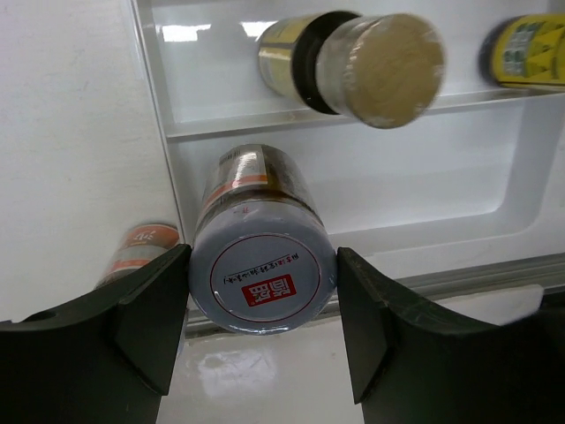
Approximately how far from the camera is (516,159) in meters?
0.274

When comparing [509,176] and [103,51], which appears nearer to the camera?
[103,51]

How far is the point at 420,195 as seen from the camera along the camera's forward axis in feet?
0.921

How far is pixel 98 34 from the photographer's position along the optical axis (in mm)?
211

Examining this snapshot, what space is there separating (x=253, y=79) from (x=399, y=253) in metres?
0.193

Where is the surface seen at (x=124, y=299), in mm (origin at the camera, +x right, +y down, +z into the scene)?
(-38, 21, 87)

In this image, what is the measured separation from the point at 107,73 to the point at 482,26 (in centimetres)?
25.0

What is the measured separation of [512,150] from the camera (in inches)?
10.75

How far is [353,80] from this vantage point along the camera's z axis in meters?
0.087

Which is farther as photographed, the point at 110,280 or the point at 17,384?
the point at 110,280

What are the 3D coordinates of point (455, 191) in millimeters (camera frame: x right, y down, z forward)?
(148, -20, 283)

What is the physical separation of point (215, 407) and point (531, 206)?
1.134ft

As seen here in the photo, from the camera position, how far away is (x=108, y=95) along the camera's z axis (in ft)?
0.740

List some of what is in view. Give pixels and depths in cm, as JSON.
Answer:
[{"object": "short silver-lidded jar", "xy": [263, 276], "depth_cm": 13.7}]

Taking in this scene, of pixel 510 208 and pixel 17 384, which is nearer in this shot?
pixel 17 384

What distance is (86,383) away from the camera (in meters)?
0.069

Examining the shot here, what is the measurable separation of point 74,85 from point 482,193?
0.316 metres

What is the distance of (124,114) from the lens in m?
0.232
